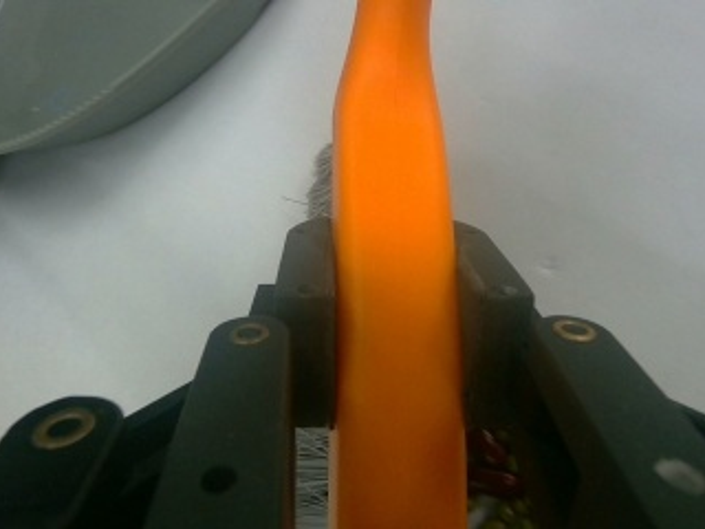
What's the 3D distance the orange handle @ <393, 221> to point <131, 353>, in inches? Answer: About 4.9 inches.
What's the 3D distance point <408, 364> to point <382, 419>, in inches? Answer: About 0.4 inches.
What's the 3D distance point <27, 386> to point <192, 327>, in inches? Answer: About 2.8 inches.
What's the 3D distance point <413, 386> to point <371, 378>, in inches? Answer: About 0.3 inches.
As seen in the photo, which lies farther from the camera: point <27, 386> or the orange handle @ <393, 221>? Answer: Point <27, 386>.
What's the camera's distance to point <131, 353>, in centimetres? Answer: About 16.5 centimetres.
